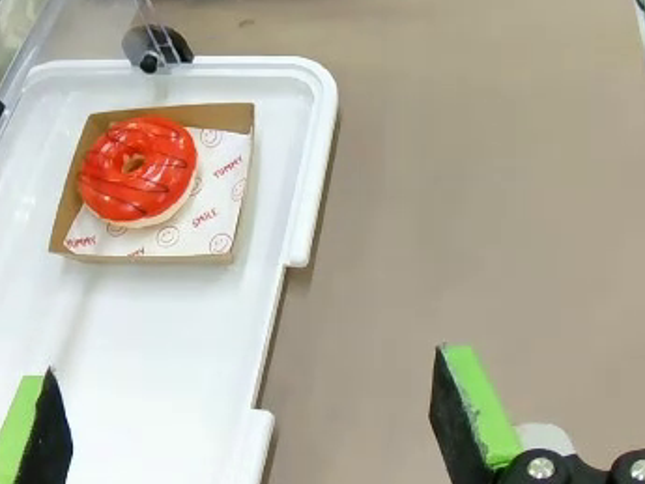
Pixel <255, 361> sits 16.7 in from the camera.
The camera is separated from pixel <217, 481> by 15.6 in.
The distance between the lens and pixel <578, 412> is 15.8 in.
For pixel <348, 369> versus pixel <344, 2>, the deeper object is pixel <344, 2>.
